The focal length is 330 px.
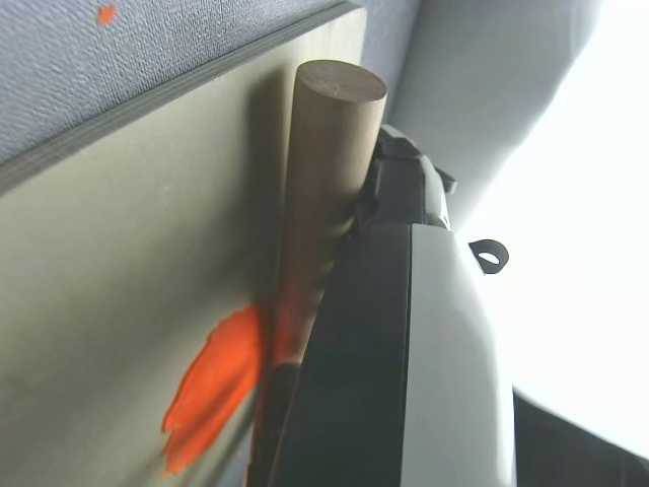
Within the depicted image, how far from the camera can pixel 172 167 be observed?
0.249 ft

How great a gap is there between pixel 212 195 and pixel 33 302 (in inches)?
1.82

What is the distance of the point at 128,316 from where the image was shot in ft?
0.271

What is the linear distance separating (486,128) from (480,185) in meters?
0.044

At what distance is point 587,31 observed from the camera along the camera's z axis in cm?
18.0

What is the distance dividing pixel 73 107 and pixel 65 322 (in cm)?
4.2

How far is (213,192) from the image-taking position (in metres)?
0.092

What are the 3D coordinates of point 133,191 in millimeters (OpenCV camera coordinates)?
(-44, -14, 69)

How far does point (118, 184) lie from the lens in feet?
0.214

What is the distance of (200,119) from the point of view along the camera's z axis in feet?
0.253

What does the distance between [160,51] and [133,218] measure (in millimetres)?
34

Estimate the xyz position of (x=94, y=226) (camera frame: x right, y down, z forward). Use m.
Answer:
(-0.049, -0.006, 0.064)

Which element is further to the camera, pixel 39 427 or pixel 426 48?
pixel 426 48

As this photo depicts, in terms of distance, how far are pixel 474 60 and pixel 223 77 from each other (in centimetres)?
18.6

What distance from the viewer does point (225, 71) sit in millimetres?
78

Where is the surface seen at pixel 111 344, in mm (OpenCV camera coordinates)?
(-58, 21, 81)

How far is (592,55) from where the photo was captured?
0.189 metres

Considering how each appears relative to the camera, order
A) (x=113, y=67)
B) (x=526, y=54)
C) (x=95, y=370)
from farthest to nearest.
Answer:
1. (x=526, y=54)
2. (x=95, y=370)
3. (x=113, y=67)

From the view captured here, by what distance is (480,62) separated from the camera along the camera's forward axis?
0.206m

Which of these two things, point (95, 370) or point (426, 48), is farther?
point (426, 48)

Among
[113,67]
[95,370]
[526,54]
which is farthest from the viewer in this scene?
[526,54]

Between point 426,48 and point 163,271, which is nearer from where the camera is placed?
point 163,271
